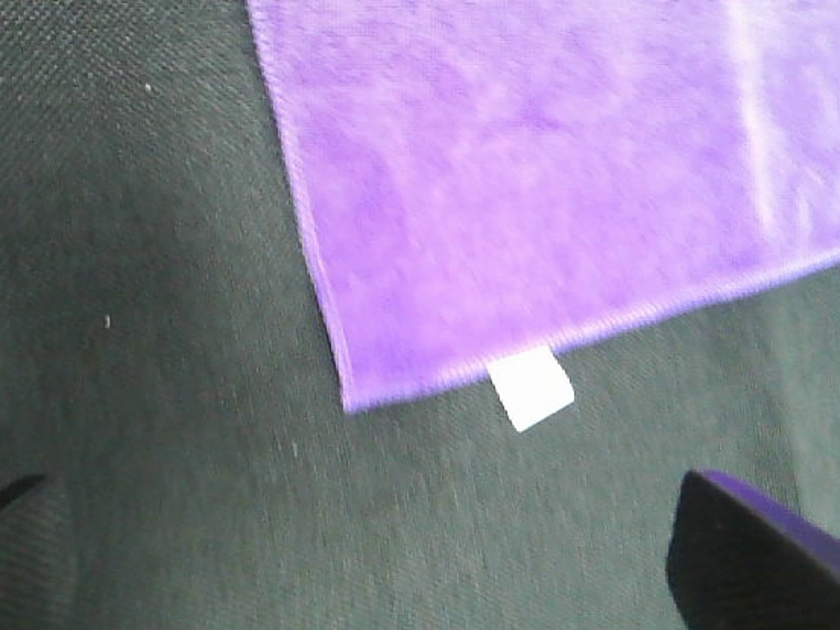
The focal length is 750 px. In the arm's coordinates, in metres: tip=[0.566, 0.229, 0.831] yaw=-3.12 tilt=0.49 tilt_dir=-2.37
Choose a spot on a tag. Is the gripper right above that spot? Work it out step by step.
Tag: at (532, 389)
Spot straight below the gripper: (235, 424)
Gap right in the picture ≈ 0.106 m
Gap up in the picture ≈ 0.007 m
Picture right, in the arm's axes = (cos(yaw), sin(yaw)) = (cos(-3.12), sin(-3.12)) = (-1.000, -0.022)
Picture up, in the arm's axes = (-sin(yaw), cos(yaw)) = (0.022, -1.000)
Move = gap right · picture right + gap up · picture up = 0.106 · (-1.000, -0.022) + 0.007 · (0.022, -1.000) = (-0.106, -0.009) m
New position = tip + move = (0.566, 0.229) + (-0.106, -0.009) = (0.460, 0.220) m
Length of the move = √((-0.106)² + (-0.009)²) = 0.106 m
Lined up (within 0.02 m)? 0.106 ≥ 0.02, so no
